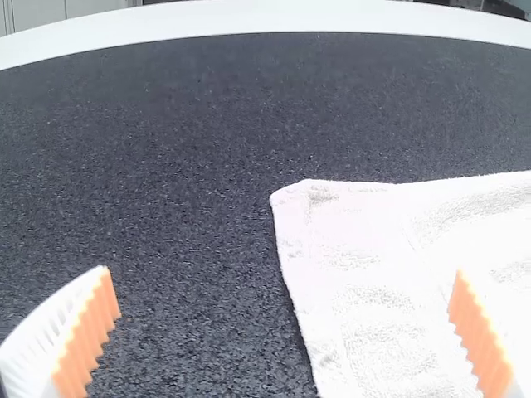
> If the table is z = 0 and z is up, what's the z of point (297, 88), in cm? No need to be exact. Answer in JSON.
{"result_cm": 0}
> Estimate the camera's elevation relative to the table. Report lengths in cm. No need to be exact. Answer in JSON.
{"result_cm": 19}
